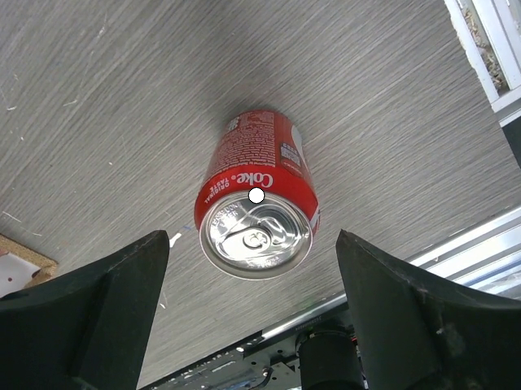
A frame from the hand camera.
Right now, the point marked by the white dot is 2.0 cm from the gripper tips.
